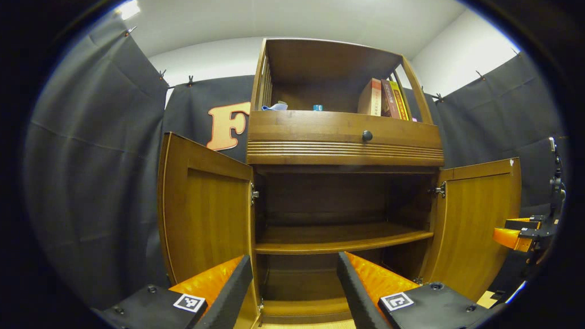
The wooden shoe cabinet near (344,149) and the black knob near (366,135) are 0.069 m apart.
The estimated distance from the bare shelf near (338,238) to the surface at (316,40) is 0.845 m.
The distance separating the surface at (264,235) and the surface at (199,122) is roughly 0.846 m.
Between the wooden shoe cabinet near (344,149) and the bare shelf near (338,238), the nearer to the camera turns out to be the wooden shoe cabinet.
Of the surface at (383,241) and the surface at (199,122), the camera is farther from the surface at (199,122).
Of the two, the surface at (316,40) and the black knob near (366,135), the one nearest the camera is the black knob near (366,135).
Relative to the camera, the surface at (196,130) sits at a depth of 0.964 m.
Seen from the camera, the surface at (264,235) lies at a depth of 0.542 m.
